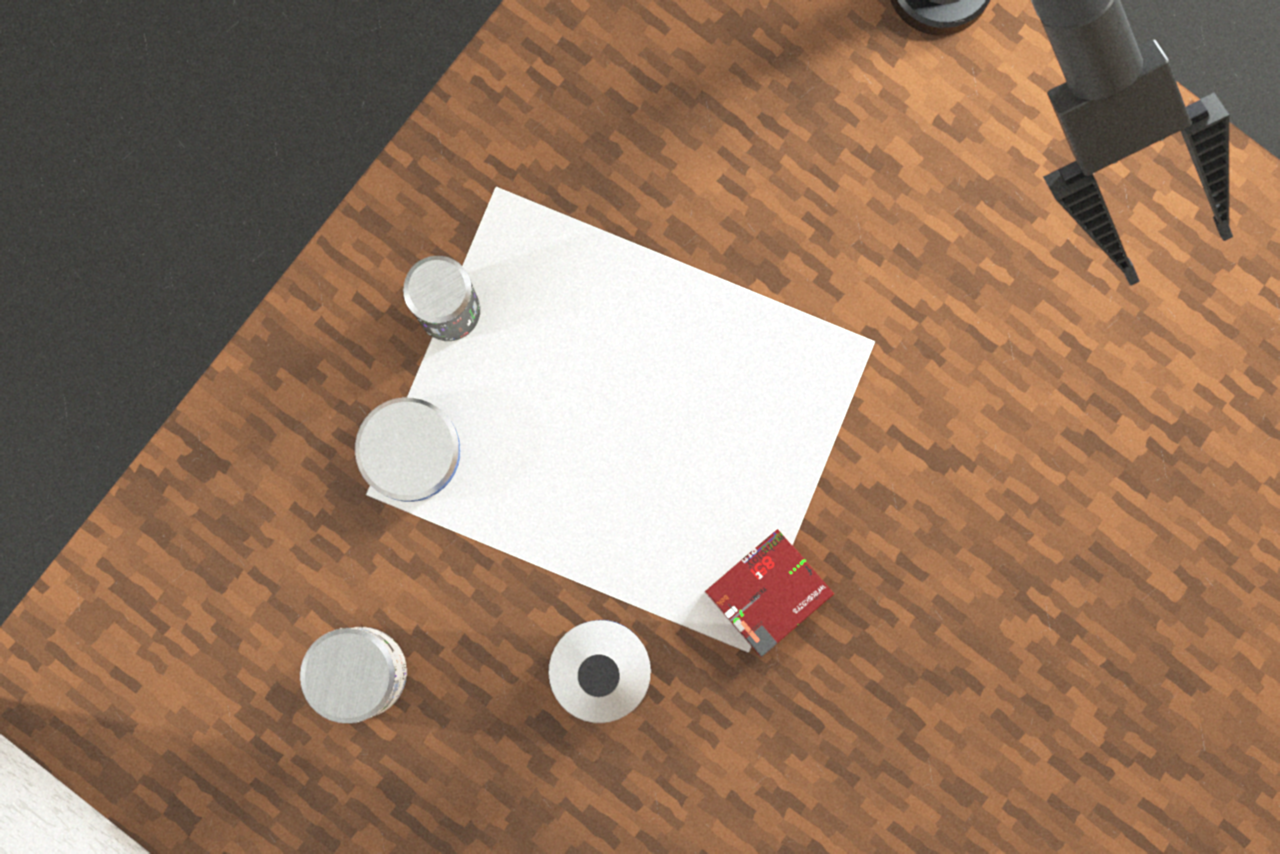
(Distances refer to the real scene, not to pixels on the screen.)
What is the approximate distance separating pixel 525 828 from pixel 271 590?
0.288 meters

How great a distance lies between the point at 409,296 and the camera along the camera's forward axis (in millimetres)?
1821

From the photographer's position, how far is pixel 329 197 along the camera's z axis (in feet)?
9.122

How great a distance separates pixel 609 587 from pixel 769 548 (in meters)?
0.138

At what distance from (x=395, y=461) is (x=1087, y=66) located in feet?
2.259

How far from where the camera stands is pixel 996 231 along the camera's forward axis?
1.966 meters

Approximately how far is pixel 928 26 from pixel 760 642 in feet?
1.749

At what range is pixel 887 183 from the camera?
6.456 feet

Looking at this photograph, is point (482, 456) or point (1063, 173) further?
point (482, 456)

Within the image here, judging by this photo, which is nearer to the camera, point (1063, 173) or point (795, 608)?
point (1063, 173)

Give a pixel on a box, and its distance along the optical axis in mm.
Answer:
[769, 592], 1912 mm

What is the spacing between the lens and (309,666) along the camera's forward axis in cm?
182.1

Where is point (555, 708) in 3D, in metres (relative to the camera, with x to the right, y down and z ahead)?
(-0.070, 0.233, 1.930)

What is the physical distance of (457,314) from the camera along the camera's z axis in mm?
1823

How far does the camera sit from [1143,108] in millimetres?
1539

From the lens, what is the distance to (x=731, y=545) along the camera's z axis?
6.371 ft

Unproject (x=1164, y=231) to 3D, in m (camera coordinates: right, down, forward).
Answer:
(0.443, -0.165, 1.967)

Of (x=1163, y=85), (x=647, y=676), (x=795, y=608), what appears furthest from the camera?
(x=795, y=608)
